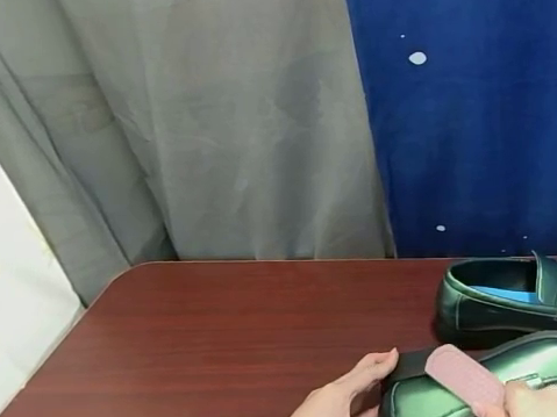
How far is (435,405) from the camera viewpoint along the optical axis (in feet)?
1.656

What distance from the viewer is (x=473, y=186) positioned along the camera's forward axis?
0.662 metres

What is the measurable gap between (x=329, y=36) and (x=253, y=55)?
0.090 metres

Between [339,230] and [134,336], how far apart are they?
268mm

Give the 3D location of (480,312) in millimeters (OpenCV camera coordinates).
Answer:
(211, 130, 585)

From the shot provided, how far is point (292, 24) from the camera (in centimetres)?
59.7

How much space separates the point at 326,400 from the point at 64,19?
0.570 m

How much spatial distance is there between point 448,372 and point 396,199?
0.277 metres

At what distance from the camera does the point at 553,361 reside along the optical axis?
0.483 meters

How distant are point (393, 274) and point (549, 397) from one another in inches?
15.07

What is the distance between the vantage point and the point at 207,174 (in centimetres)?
77.3

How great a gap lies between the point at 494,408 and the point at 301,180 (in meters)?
0.395

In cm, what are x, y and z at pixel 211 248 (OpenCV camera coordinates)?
(-8.8, 6.0, 87.2)

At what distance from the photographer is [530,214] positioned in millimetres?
669

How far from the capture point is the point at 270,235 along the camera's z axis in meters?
0.814

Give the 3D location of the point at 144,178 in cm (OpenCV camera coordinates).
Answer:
(-18.4, -5.3, 91.2)

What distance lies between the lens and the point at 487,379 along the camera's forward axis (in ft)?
1.556

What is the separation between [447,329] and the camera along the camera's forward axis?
0.633 meters
